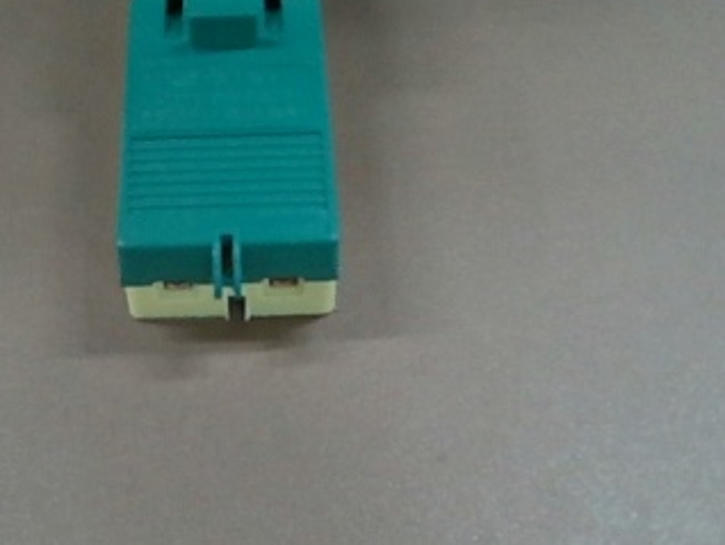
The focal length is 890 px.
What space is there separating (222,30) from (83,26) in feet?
0.221

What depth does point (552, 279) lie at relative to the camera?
203mm

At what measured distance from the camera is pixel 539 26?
0.249m

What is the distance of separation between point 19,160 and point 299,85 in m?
0.074

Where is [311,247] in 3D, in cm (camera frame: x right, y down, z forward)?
(-1.0, -0.5, 16.9)

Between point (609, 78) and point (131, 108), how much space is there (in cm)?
12.5

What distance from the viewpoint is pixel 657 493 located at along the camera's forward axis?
17.7cm

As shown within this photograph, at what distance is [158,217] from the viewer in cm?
16.7

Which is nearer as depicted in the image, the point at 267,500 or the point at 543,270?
the point at 267,500

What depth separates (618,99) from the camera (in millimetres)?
236

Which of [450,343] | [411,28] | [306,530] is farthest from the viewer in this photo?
[411,28]

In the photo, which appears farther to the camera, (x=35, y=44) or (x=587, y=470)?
(x=35, y=44)

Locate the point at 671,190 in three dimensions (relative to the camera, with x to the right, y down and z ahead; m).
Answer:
(0.071, -0.019, 0.220)

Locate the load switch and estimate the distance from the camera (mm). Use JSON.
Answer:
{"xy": [226, 128], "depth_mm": 180}

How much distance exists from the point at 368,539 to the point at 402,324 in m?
0.048

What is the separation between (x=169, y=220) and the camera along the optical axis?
167mm

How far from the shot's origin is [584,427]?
0.184 m

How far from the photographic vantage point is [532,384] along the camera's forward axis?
0.188m
